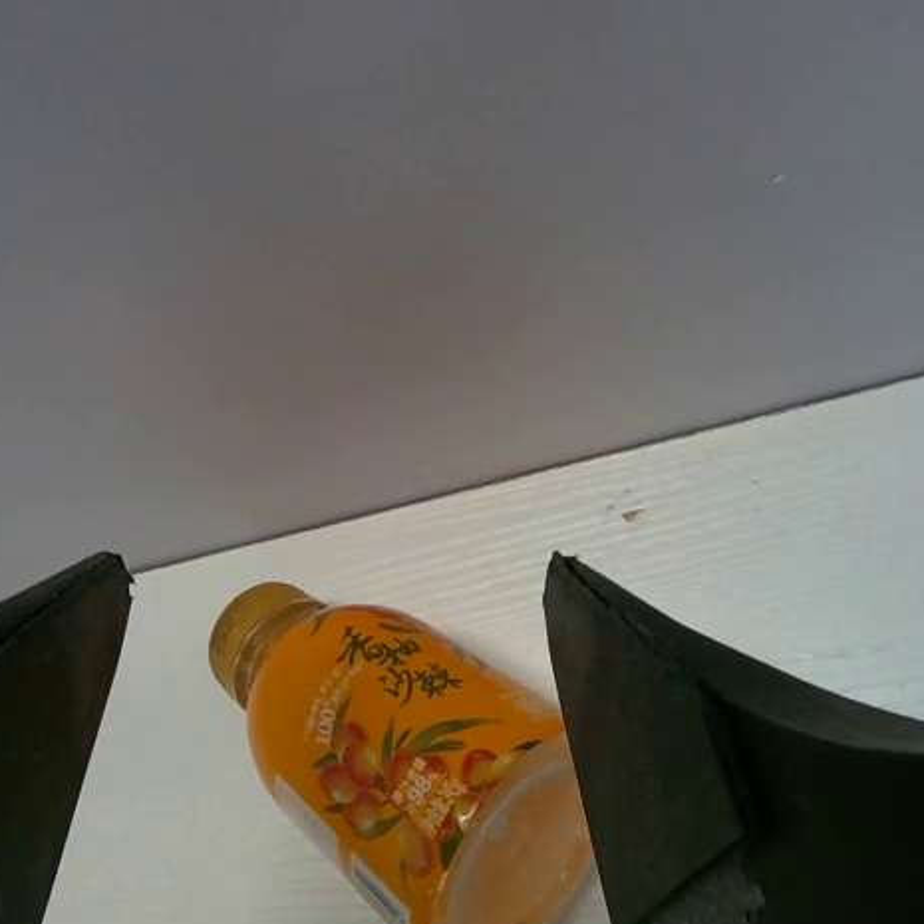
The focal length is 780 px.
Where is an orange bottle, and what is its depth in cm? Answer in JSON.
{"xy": [422, 766], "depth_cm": 16.3}
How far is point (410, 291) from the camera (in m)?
0.179
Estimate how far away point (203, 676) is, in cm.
28.0
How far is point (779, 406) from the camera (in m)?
0.235
